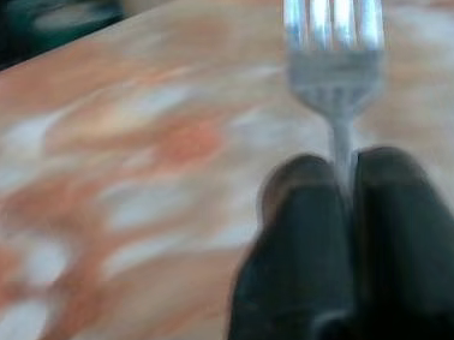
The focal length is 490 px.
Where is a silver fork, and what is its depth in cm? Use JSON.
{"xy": [333, 52], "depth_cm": 11.6}
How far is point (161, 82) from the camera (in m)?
0.34
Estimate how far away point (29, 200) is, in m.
0.24
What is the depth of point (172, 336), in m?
0.18
